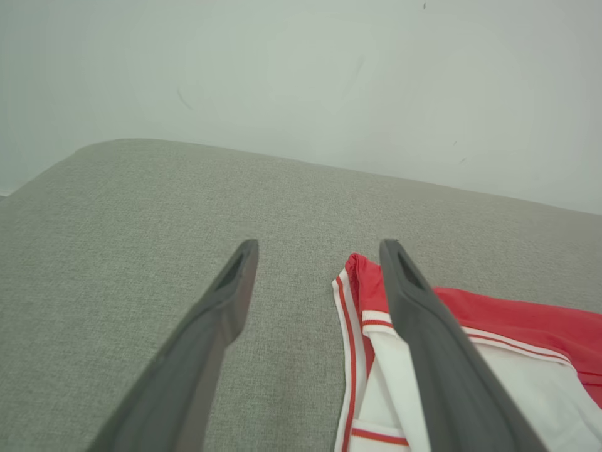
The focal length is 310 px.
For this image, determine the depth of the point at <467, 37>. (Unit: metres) 0.492
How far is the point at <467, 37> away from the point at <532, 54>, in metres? 0.126
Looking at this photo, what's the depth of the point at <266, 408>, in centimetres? 18.0
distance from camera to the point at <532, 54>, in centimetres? 50.0
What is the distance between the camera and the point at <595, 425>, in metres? 0.156
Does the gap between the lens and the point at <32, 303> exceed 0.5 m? Nope
